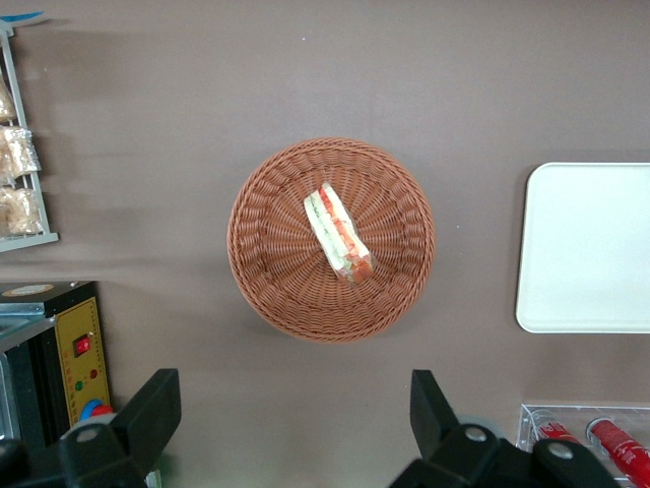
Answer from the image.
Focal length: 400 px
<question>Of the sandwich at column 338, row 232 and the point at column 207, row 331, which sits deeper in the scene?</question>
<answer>the point at column 207, row 331</answer>
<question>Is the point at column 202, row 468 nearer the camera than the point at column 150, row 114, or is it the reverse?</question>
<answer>the point at column 150, row 114</answer>
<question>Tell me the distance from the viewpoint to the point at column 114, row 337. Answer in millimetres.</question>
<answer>around 646 millimeters</answer>
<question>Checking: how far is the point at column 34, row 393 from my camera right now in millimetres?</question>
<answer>around 503 millimeters</answer>
